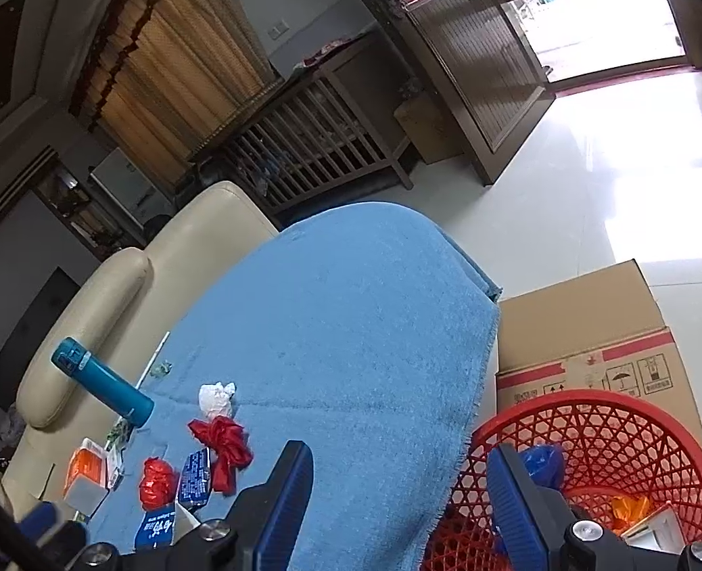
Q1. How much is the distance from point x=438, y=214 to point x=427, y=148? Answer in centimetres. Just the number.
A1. 60.8

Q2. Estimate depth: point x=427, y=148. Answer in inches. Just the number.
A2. 88.5

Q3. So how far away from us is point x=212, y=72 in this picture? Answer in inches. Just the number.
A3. 115.9

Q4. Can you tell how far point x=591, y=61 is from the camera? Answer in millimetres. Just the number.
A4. 1948

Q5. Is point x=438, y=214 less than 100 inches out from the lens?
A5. yes

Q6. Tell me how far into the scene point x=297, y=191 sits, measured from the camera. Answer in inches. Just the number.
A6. 105.8

